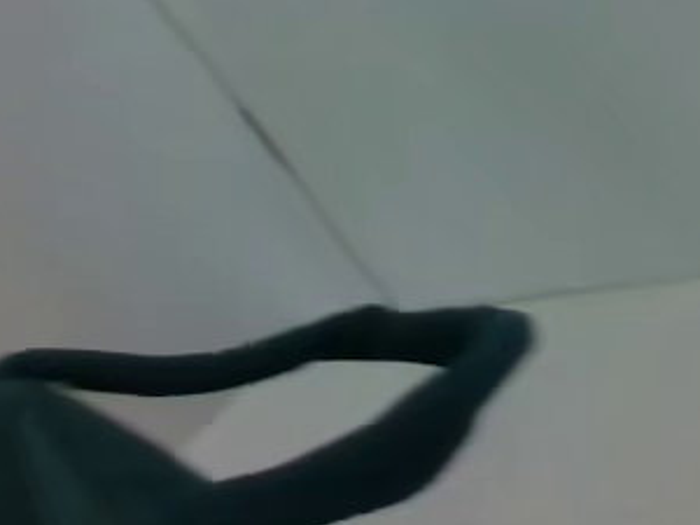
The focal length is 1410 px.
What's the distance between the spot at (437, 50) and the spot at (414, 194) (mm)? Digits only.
106
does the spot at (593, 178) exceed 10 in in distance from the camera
Yes.
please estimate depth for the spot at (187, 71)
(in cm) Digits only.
73.5
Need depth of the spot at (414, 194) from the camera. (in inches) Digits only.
27.1
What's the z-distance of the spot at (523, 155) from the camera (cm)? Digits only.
61.1
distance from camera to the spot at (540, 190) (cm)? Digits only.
62.0
